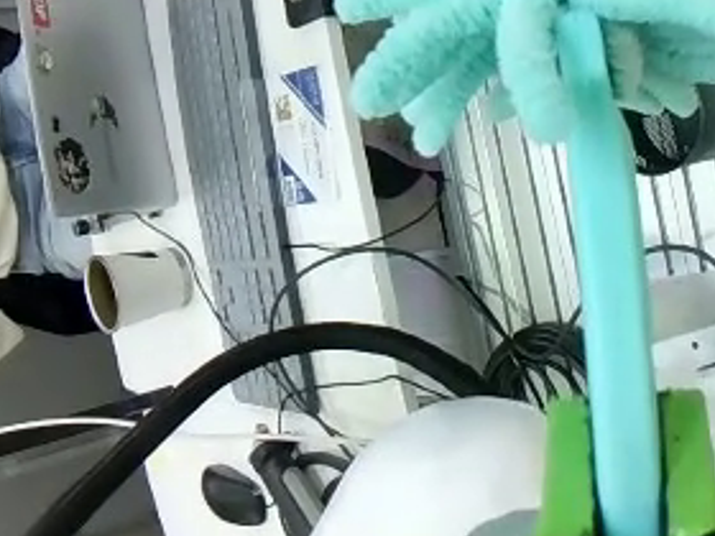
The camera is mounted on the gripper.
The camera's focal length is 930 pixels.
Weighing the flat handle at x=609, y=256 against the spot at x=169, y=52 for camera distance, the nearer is the flat handle at x=609, y=256.
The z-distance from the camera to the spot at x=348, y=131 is 736 mm.
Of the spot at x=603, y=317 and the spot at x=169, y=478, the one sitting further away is the spot at x=169, y=478.
